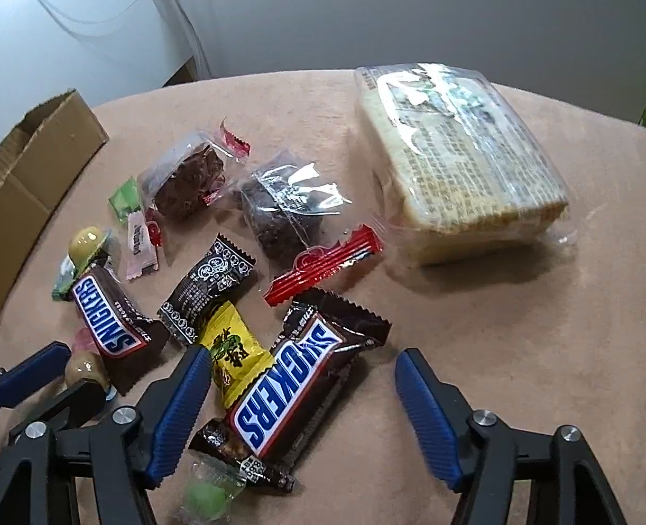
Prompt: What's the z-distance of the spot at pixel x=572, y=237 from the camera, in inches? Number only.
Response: 5.3

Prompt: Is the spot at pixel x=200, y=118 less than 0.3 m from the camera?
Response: yes

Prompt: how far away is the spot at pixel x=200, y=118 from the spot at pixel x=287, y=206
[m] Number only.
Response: 0.155

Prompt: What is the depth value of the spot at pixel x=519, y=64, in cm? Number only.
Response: 48.2

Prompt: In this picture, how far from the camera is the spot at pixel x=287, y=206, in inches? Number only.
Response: 5.3

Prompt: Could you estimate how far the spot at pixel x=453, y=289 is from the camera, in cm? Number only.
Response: 13.3

